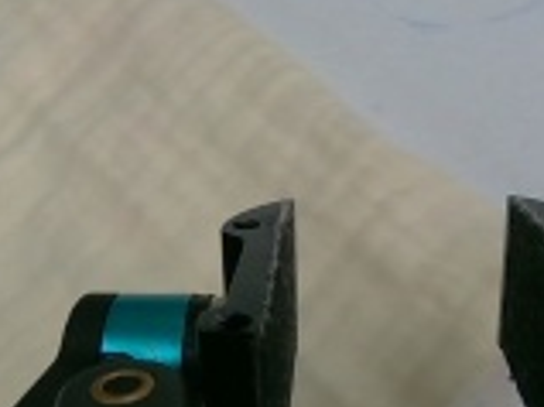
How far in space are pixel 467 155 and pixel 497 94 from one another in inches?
0.78

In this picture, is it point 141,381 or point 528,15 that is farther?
point 528,15

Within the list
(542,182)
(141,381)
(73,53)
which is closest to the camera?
(141,381)

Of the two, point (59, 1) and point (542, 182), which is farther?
point (59, 1)

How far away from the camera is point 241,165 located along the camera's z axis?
0.611 feet

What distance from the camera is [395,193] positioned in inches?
6.82

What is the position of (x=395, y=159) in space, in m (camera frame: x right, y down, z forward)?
(0.030, -0.011, 0.178)

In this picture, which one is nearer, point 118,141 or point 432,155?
point 432,155

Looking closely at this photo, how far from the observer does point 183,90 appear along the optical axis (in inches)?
8.01

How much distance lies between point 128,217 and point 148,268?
16 mm

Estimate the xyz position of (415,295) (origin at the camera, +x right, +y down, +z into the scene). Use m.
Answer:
(0.031, 0.020, 0.159)

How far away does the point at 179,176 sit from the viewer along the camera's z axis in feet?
0.619

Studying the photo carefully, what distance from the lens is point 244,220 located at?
0.101 metres

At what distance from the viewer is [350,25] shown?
203mm

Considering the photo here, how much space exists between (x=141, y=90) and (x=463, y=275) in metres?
0.101

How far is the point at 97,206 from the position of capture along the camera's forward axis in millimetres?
189

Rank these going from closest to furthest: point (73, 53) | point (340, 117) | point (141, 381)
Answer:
point (141, 381), point (340, 117), point (73, 53)

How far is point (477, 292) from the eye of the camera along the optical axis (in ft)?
0.512

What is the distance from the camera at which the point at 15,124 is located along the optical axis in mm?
210

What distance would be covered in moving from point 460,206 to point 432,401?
0.150ft

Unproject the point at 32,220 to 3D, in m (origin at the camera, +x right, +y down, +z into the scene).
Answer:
(-0.060, 0.005, 0.192)

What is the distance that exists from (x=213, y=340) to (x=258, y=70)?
13.8cm
